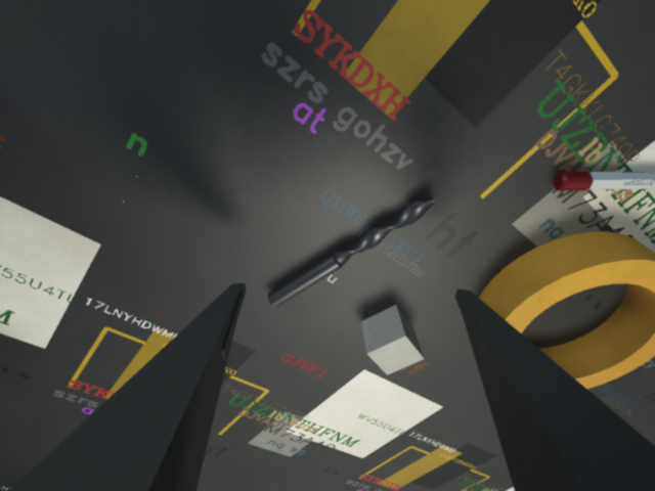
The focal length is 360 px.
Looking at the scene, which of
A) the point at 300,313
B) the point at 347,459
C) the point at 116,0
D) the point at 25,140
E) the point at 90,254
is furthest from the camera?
the point at 347,459

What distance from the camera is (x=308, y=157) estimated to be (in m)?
0.152

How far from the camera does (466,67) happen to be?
136 millimetres

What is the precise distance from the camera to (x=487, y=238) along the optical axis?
7.15 inches

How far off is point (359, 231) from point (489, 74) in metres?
0.084

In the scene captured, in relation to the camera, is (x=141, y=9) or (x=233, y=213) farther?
(x=233, y=213)

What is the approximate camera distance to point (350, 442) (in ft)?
0.944

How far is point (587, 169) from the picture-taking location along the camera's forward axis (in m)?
0.163

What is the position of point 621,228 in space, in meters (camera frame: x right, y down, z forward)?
(0.150, -0.009, 0.183)

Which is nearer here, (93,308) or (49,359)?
(93,308)

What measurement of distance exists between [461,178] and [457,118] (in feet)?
0.090

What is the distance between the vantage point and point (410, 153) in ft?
0.504

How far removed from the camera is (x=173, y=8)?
0.120m

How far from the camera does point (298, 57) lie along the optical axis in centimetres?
13.1

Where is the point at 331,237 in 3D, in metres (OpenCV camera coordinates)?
(0.002, -0.004, 0.176)

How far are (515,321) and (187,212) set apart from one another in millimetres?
169

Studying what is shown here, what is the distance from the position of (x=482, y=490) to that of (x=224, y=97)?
41.8cm
